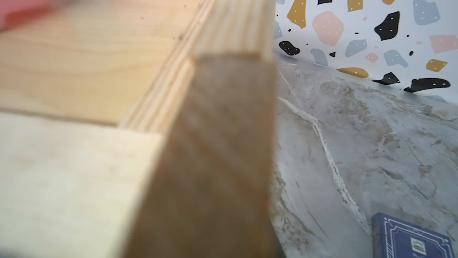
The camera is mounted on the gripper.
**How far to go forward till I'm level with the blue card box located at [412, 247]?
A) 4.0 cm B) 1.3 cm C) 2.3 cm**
A)

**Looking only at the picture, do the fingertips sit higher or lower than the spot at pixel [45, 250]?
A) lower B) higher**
B)

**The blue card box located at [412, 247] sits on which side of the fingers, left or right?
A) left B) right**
B)

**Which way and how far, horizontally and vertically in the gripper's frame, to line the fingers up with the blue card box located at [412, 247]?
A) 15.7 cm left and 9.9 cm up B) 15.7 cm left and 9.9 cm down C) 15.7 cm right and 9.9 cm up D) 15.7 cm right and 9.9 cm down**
D)

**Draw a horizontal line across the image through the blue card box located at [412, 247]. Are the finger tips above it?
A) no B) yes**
B)

